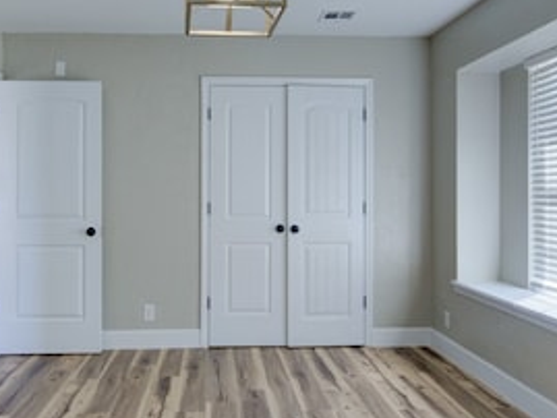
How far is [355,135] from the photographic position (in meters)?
4.24

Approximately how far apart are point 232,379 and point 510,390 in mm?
1679

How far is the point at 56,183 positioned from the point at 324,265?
7.20ft

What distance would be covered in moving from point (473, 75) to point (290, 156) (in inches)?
57.2

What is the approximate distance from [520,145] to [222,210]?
2173 mm

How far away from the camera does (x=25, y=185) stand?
379 cm

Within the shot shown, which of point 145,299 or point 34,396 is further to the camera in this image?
point 145,299

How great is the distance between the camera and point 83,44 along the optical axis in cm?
391

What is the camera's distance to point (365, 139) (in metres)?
4.25

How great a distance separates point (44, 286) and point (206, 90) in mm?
1971

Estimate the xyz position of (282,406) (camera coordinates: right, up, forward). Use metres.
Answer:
(0.01, -1.14, 3.06)

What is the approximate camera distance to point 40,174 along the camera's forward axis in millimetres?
3805

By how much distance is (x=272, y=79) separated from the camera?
411 centimetres

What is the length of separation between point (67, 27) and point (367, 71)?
2.38 m

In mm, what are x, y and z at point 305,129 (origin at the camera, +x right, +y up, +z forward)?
(194, 646, 4165)

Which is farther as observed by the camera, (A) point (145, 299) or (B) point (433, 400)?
(A) point (145, 299)

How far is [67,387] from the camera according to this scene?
324 centimetres

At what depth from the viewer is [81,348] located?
3888 mm

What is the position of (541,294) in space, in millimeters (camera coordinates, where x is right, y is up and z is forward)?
(1635, -534, 3461)

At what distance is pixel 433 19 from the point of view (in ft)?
12.6

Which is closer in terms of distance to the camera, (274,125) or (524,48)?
(524,48)
